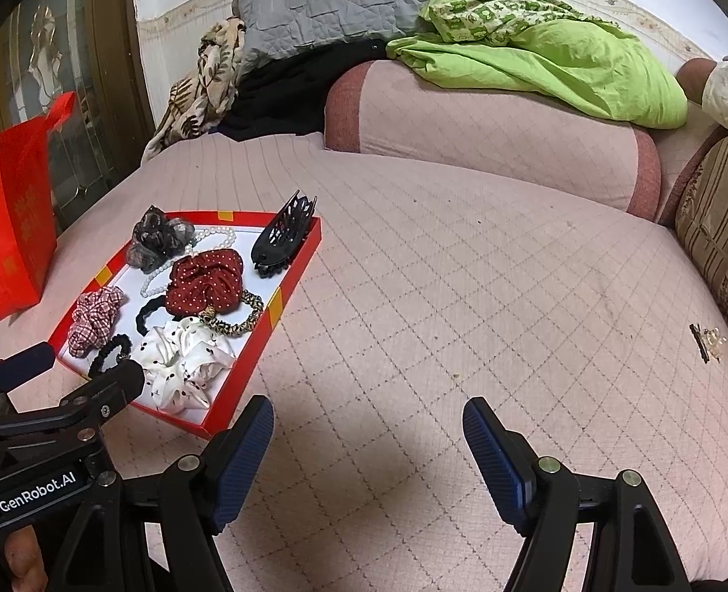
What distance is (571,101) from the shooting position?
1.421 ft

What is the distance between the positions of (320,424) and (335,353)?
0.063 meters

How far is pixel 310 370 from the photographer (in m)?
0.238

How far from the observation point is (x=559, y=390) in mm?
218

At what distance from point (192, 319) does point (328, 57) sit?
68.6cm

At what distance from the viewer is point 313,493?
16.8 cm

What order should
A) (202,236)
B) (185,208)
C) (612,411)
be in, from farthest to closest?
(185,208) > (202,236) > (612,411)

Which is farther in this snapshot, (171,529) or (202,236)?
(202,236)

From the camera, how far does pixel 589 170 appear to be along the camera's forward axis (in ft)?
1.578

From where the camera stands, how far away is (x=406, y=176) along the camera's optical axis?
1.641 ft

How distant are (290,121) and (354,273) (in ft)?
1.848

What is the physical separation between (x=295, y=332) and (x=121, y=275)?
268mm

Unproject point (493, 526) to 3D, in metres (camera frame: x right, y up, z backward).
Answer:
(0.083, -0.145, -0.147)

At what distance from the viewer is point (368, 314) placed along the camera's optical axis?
0.928 ft

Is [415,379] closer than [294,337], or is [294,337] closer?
[415,379]

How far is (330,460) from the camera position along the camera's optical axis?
0.606ft

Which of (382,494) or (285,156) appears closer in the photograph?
(382,494)

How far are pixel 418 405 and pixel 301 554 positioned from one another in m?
0.134

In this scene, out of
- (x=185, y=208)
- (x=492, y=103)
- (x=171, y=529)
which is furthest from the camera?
(x=492, y=103)

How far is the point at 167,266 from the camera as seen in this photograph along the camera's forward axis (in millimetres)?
322

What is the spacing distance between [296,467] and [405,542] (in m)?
0.086

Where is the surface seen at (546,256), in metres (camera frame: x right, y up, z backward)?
(0.231, 0.054, -0.348)

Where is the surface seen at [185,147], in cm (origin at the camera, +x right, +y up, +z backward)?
(-48.5, 41.2, -68.3)
